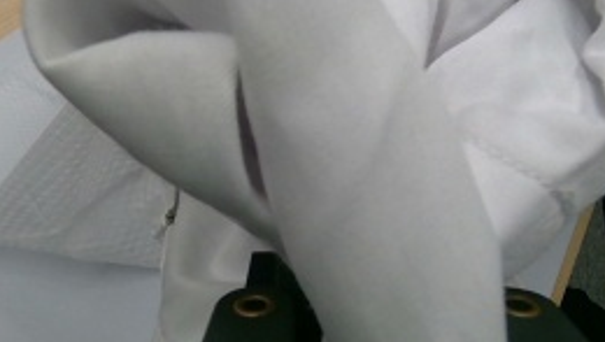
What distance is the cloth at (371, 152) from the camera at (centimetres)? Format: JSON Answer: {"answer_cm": 6.2}
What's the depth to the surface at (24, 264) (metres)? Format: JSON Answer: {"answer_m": 0.326}
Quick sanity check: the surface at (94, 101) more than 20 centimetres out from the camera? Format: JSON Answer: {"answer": false}
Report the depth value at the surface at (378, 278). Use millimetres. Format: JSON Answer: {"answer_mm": 62}
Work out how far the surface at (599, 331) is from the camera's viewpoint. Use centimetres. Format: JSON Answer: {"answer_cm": 43.2}
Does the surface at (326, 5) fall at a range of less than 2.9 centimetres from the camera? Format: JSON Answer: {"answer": false}
